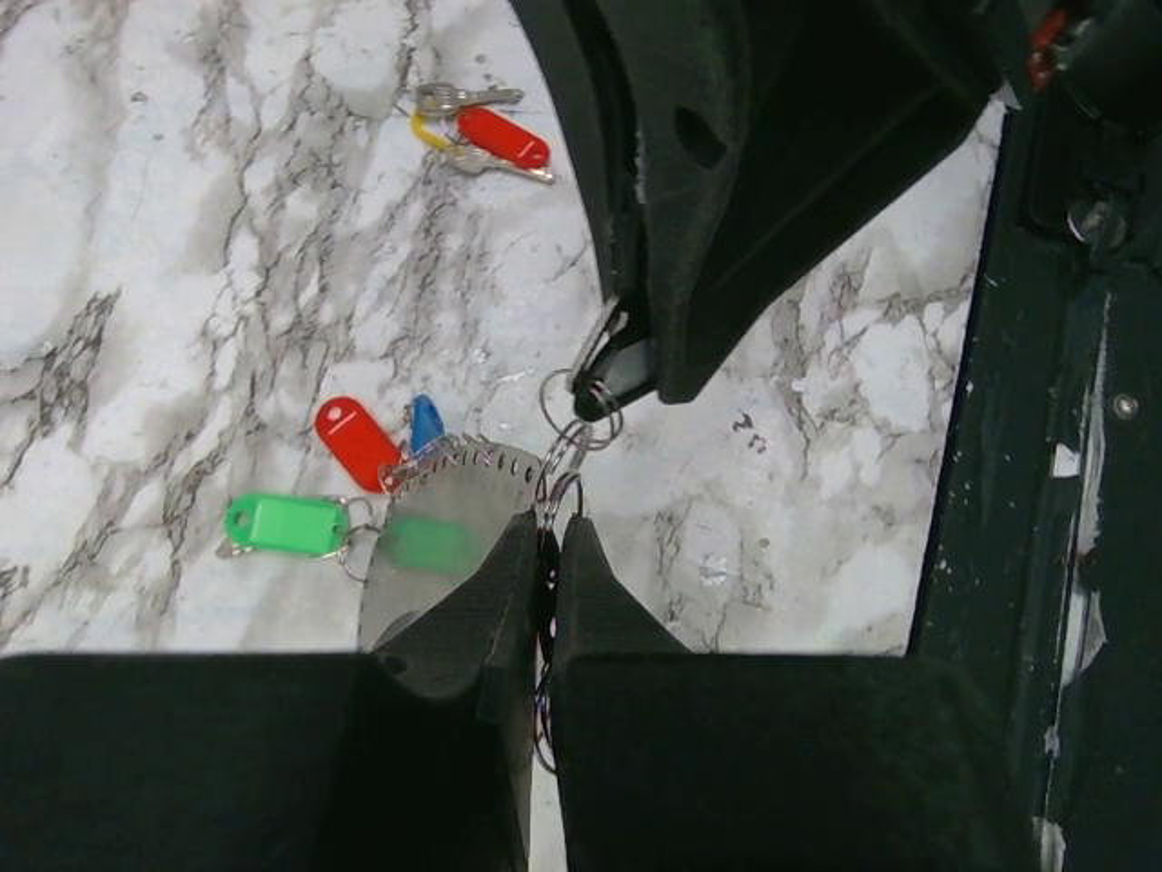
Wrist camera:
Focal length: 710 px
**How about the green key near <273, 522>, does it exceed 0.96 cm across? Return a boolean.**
True

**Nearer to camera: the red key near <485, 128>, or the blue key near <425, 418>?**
The blue key is nearer.

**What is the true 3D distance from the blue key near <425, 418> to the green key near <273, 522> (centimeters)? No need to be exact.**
My estimate is 7 cm.

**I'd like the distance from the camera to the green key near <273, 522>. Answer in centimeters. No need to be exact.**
28 cm, roughly.

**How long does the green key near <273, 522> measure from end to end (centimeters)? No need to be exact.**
I'd put the green key near <273, 522> at 5 cm.

